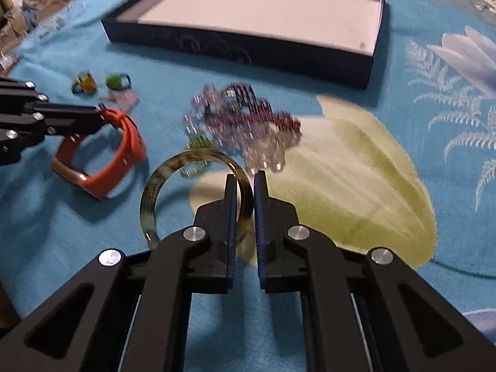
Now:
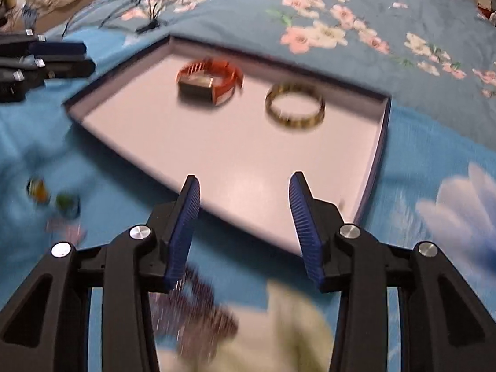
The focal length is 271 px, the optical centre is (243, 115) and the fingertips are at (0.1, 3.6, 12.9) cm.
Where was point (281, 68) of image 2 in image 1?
out of view
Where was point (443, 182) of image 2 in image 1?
[444, 35]
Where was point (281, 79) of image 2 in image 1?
out of view
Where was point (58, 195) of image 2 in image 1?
[106, 79]
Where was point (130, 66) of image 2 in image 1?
out of view
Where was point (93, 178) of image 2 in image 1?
[140, 62]
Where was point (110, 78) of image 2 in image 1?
out of view
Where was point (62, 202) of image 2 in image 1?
[111, 82]
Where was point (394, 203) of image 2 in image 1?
[406, 44]
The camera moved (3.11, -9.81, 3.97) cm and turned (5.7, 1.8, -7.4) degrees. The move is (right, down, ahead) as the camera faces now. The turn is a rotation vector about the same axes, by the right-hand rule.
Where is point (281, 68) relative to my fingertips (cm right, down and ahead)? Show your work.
In image 1: out of view, so can't triangulate
Depth ≈ 30.1 cm
Right of the camera ≈ 4.3 cm
Down from the camera ≈ -5.4 cm
From the fingertips = (right, down, depth) - fingertips = (4.3, -5.4, 30.1) - (0.1, 3.6, 12.9) = (4.2, -9.0, 17.2) cm
Is that point where the fingertips would close? no
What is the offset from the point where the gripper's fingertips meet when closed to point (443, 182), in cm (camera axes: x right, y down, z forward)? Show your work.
In image 1: (444, 35)
Lens distortion: too large to triangulate
Depth ≈ 19.5 cm
Right of the camera ≈ 18.6 cm
Down from the camera ≈ 6.2 cm
From the fingertips = (right, down, depth) - fingertips = (18.6, 6.2, 19.5) - (0.1, 3.6, 12.9) = (18.5, 2.6, 6.6) cm
Is that point where the fingertips would close? no
